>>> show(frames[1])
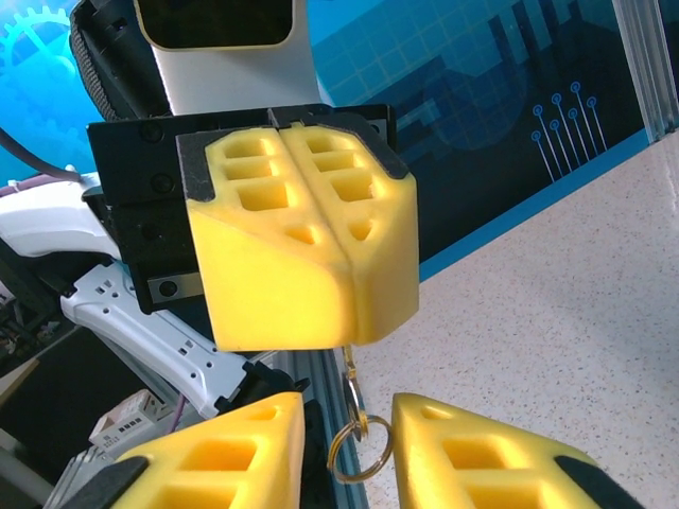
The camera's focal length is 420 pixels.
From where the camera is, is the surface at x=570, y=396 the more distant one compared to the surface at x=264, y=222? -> Yes.
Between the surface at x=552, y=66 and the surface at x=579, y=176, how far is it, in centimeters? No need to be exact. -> The distance is about 20 cm.
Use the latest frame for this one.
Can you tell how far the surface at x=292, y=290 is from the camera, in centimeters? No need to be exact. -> 7 cm or so.
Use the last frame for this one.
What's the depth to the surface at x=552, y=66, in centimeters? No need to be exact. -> Approximately 70 cm.
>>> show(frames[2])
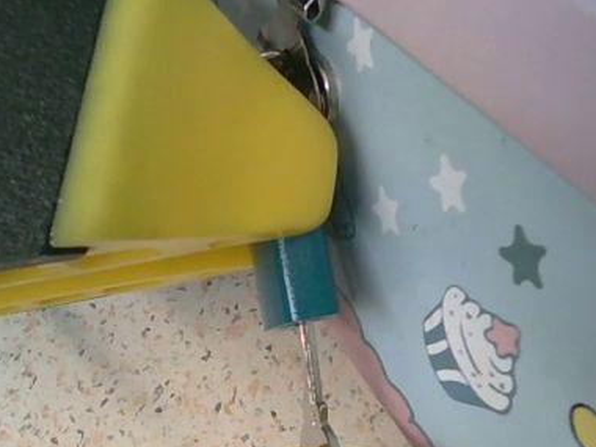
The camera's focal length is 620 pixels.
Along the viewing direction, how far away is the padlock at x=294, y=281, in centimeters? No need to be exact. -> I'd estimate 8 cm.
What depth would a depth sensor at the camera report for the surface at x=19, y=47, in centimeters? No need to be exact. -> Close to 6 cm.
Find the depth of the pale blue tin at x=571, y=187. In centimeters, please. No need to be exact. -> The depth is 6 cm.
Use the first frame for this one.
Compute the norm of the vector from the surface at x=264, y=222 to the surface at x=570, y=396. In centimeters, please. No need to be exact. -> The distance is about 43 cm.
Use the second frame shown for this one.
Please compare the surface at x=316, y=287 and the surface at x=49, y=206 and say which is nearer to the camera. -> The surface at x=49, y=206 is in front.
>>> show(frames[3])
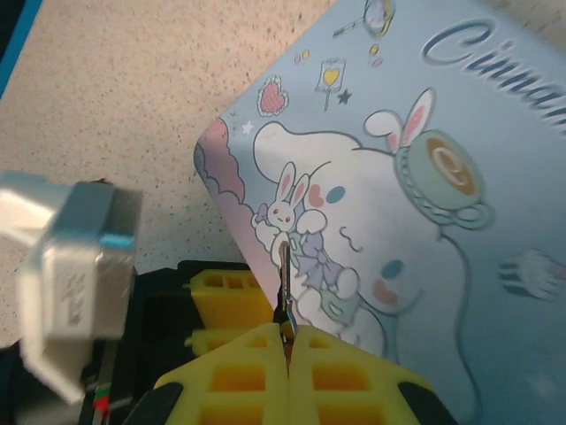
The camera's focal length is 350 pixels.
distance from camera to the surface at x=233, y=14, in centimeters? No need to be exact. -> It's roughly 29 cm from the lens.
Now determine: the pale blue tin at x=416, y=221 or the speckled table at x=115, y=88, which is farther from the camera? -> The speckled table is the farther one.
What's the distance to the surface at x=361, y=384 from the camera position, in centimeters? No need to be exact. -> 7 cm.
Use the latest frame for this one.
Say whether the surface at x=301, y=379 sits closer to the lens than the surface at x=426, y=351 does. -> Yes.
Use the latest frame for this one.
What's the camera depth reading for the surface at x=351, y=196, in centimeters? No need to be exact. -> I'd say 13 cm.
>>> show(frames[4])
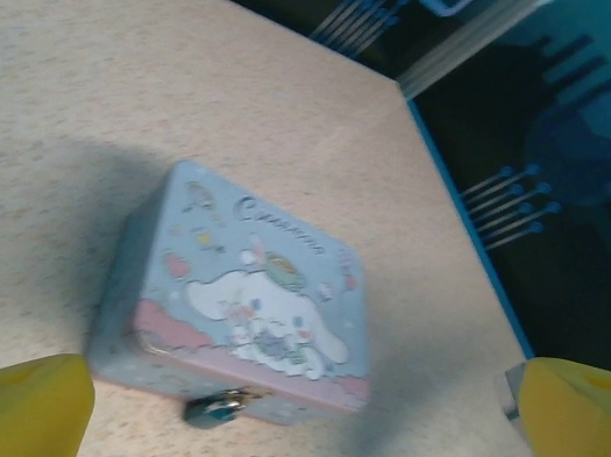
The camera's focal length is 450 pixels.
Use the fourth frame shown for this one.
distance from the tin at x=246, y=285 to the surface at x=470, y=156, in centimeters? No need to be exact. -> Straight line: 69 cm.
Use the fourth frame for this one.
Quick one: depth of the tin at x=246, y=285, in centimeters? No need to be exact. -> Roughly 28 cm.
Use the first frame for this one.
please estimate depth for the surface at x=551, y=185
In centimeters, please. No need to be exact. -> Roughly 77 cm from the viewpoint.
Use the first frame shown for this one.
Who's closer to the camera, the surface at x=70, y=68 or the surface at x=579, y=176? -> The surface at x=70, y=68, I think.
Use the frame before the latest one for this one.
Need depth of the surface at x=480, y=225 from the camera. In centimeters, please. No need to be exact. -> Its depth is about 11 cm.
